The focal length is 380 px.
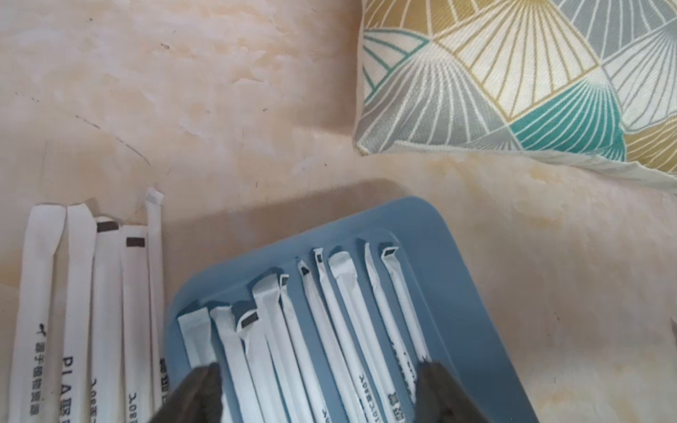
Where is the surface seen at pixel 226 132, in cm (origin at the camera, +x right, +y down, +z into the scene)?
(-7.5, -5.0, 24.8)

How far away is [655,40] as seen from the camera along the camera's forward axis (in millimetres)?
260

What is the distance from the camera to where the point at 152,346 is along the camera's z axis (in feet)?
0.63

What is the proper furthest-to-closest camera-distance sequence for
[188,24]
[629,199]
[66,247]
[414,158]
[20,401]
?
[629,199] → [414,158] → [188,24] → [66,247] → [20,401]

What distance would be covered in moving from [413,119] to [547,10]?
10.6cm

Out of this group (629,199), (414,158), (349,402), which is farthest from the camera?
(629,199)

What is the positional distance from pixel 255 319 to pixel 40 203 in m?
0.12

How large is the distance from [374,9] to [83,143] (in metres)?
0.19

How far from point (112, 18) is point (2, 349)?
185mm

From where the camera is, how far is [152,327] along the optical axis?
0.19m

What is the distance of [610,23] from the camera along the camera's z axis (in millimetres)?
244

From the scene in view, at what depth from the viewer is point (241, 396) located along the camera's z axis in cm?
20.2

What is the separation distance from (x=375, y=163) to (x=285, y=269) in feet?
0.38

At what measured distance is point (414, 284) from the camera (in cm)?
28.8

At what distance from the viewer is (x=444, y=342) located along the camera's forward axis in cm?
28.4

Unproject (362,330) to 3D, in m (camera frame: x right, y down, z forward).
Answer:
(0.014, 0.067, 0.250)

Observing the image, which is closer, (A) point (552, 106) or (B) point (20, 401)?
(B) point (20, 401)

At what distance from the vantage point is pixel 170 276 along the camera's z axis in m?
0.21

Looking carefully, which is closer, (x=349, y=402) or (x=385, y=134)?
(x=385, y=134)

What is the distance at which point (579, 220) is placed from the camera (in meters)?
0.43

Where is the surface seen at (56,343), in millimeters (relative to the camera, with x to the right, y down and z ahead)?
(-127, 55, 173)

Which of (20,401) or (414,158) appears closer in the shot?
(20,401)

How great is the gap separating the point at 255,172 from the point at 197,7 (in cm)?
12.9
